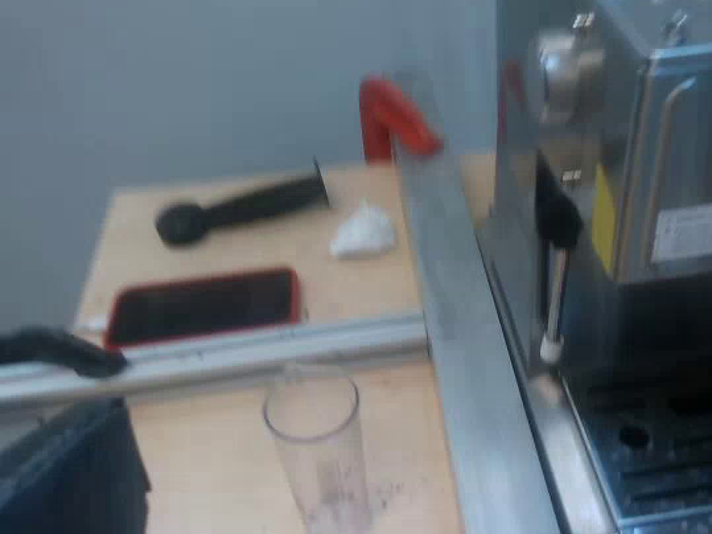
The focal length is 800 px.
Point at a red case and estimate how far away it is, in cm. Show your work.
Pixel: (201, 307)
Endpoints: (110, 319), (300, 292)
Span in the image = √((300 - 110)² + (319 - 292)²) = 192 px
Real span ≈ 14.7 cm
Distance = focal length · real span / span in the image = 800 · 14.7 / 192 = 61.2 cm
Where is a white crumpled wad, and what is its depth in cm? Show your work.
Pixel: (359, 231)
Endpoints: (334, 234), (393, 226)
Span in the image = √((393 - 334)² + (234 - 226)²) = 60 px
Real span ≈ 5.2 cm
Distance = focal length · real span / span in the image = 800 · 5.2 / 60 = 69.3 cm
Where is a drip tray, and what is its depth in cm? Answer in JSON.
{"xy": [686, 451], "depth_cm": 46.4}
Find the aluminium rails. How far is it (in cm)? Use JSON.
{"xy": [449, 320], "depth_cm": 56.2}
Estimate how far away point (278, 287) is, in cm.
64.6
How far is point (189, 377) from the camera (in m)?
0.573
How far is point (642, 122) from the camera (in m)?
0.277
